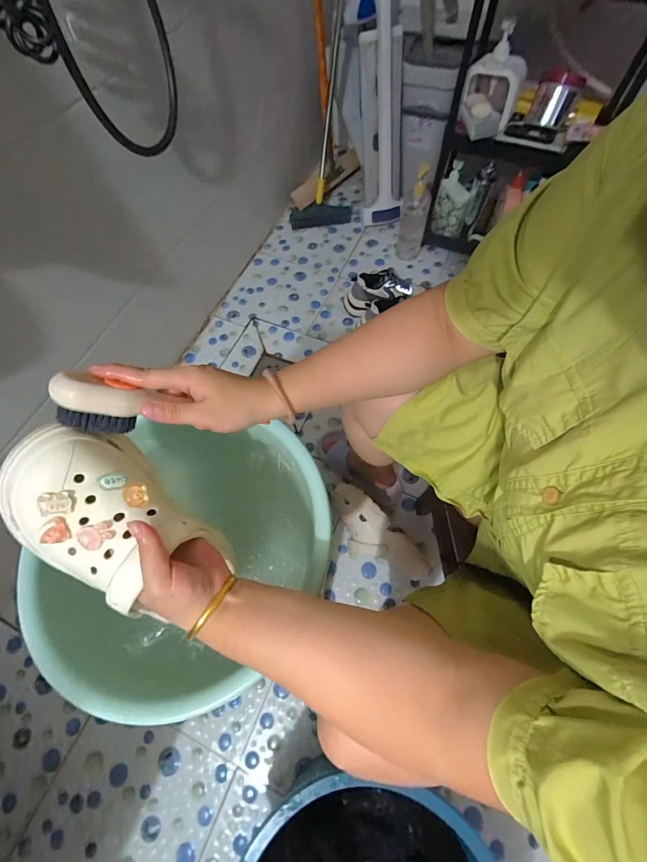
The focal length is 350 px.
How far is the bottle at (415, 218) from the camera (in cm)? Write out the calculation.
Edge pixels: (425, 163), (405, 261)
Physical size ≈ 29.4 cm
Size in the image = √((425 − 405)² + (261 − 163)²) = 100 px
Depth = focal length × physical size / size in the image = 350 × 29.4 / 100 = 102.9 cm
